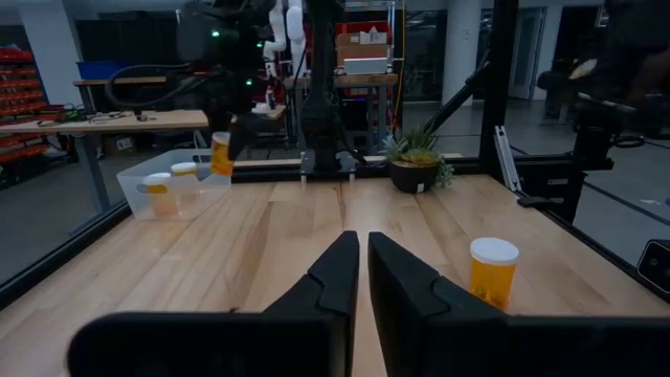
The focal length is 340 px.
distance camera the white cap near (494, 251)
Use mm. 337 mm
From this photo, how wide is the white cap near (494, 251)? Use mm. 45 mm
